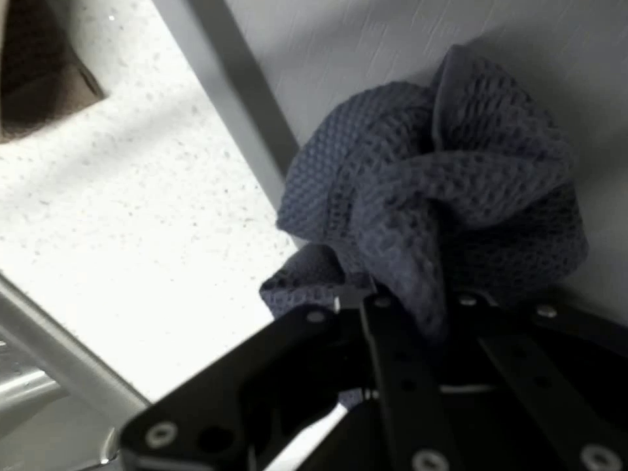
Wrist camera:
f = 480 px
How far does the camera sit from the bunched cloth near (398,164)?
About 13.0 cm.
Distance, the point at (253,110) to the bunched cloth near (398,164)?
My estimate is 8.3 cm.
Depth estimate for the point at (390,297), please.
Depth: 13.0 cm.
